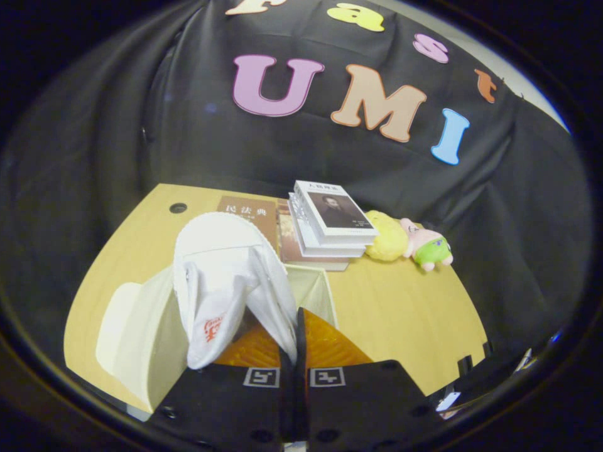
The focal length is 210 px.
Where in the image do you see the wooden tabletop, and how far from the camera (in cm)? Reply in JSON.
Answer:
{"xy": [399, 320], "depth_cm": 42.1}

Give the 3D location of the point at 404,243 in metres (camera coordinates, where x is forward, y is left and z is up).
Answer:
(0.568, -0.314, -0.060)

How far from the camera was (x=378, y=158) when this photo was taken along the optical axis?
0.802 m

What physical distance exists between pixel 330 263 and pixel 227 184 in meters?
0.621

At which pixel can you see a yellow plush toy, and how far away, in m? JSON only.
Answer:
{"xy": [386, 237], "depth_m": 0.553}

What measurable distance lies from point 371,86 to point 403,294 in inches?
33.13

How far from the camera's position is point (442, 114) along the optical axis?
2.031 ft

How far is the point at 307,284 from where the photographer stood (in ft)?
0.962

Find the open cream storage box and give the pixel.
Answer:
[154,339]

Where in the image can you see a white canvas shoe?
[227, 285]

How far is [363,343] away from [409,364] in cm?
14.3

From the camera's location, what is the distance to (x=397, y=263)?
1.974 ft

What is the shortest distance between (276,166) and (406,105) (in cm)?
63.9

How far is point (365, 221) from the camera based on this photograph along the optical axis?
549mm

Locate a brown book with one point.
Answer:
(252, 217)

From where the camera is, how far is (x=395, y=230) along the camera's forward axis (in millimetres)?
575

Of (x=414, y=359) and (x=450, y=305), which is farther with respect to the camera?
(x=450, y=305)

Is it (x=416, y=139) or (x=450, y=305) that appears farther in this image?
(x=416, y=139)

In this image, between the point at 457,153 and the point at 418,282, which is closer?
the point at 418,282

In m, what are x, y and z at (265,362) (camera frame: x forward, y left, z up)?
(0.074, 0.016, -0.072)

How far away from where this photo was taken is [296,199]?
637mm

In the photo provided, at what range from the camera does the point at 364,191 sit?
90.7cm
